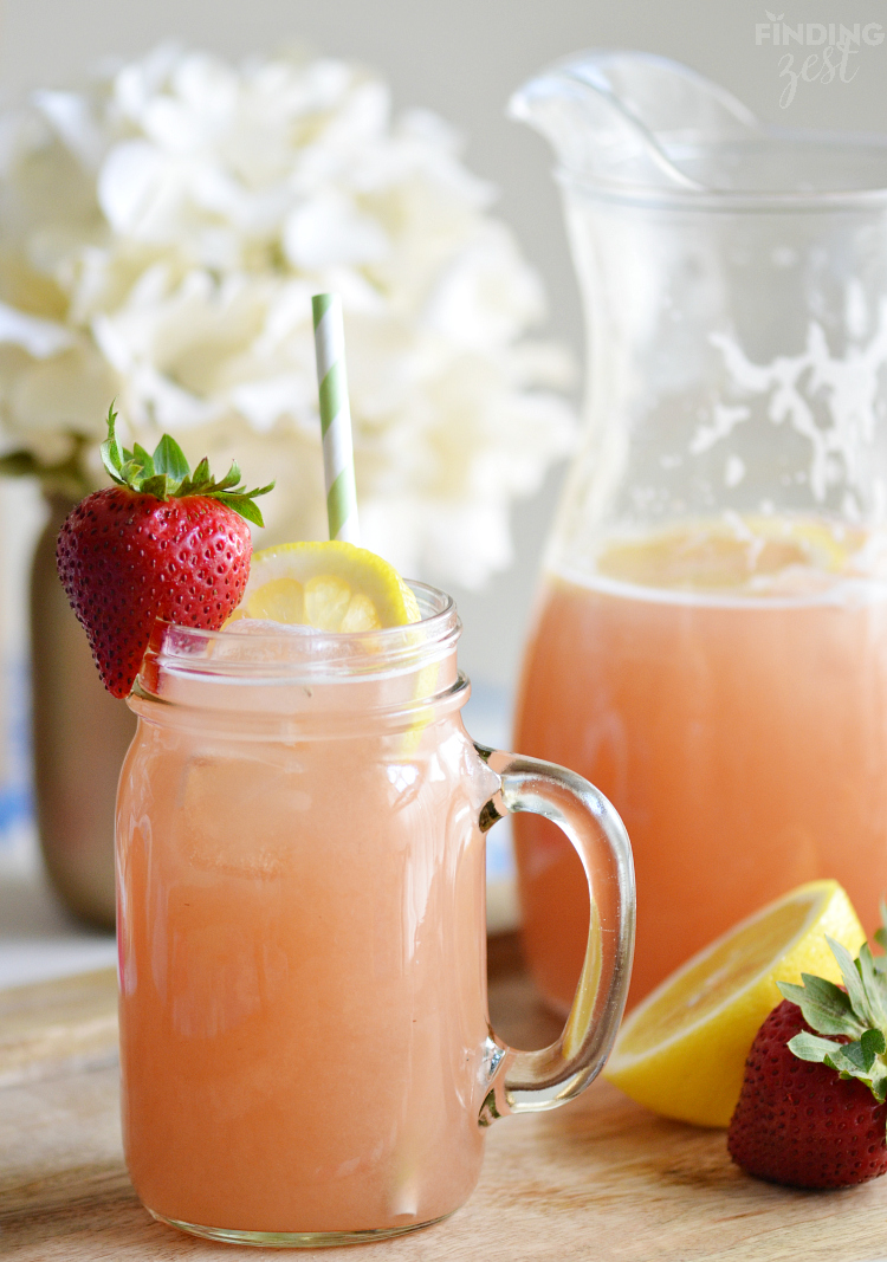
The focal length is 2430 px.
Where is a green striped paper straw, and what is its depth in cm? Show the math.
Pixel: (335, 418)
Edges: (324, 295), (344, 542)
Span in pixels = sqrt((344 - 324)^2 + (542 - 295)^2) = 248 px
Actual span: about 5.3 cm
Distance from the camera = focal length * actual span / span in pixels = 2430 * 5.3 / 248 = 51.9 cm
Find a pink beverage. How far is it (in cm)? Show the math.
Pixel: (309, 937)
Edges: (299, 628), (319, 1240)
Span in pixels = sqrt((319 - 299)^2 + (1240 - 628)^2) = 612 px
Actual span: about 12.5 cm
Distance from the camera = focal length * actual span / span in pixels = 2430 * 12.5 / 612 = 49.6 cm
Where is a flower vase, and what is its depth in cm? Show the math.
Pixel: (72, 742)
Edges: (50, 500), (95, 924)
Span in pixels = sqrt((95 - 50)^2 + (924 - 500)^2) = 426 px
Actual span: about 12.8 cm
Distance from the camera = focal length * actual span / span in pixels = 2430 * 12.8 / 426 = 73.0 cm
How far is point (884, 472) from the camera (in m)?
0.61
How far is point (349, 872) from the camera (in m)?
0.49
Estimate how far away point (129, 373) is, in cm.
67.5
